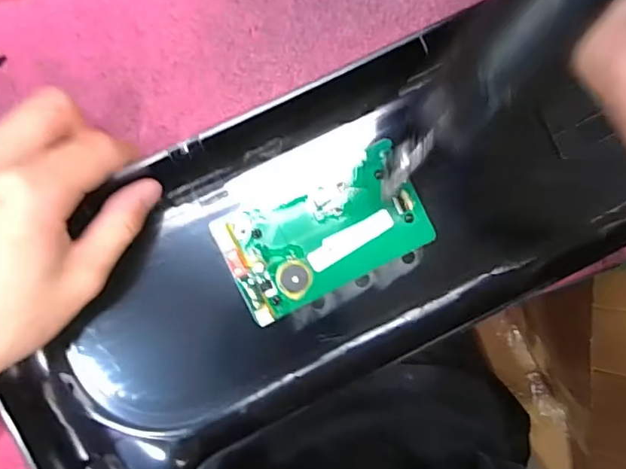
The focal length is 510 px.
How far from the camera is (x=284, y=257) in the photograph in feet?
0.883

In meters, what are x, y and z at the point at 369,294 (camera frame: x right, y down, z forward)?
(0.031, 0.033, 0.277)

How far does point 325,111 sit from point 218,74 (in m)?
0.061

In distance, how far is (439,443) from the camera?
40.9 cm

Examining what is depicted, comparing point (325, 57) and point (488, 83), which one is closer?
point (488, 83)

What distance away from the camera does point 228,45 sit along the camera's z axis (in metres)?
0.279

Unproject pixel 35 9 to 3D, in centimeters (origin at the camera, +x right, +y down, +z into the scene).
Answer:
(-14.1, -11.4, 26.6)

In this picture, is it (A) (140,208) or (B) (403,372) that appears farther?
(B) (403,372)

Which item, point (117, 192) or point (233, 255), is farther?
point (233, 255)

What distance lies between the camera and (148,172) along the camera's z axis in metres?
0.243

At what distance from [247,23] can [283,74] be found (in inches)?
1.28

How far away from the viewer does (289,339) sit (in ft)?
0.894

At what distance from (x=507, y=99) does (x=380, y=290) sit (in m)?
0.124

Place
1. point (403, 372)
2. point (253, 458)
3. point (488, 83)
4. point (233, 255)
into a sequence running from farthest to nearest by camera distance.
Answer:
1. point (403, 372)
2. point (253, 458)
3. point (233, 255)
4. point (488, 83)

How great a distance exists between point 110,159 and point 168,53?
85 mm

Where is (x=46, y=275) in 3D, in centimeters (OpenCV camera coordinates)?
(-10.4, 1.6, 19.6)

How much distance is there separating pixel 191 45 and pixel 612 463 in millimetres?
560

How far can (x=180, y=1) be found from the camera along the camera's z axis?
0.277 m

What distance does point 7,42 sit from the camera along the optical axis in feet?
0.869

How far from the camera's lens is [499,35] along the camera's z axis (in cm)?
18.6

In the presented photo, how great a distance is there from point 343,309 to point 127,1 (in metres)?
0.199

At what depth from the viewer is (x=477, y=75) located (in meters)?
0.187

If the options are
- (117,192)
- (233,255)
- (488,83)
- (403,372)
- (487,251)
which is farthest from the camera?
(403,372)
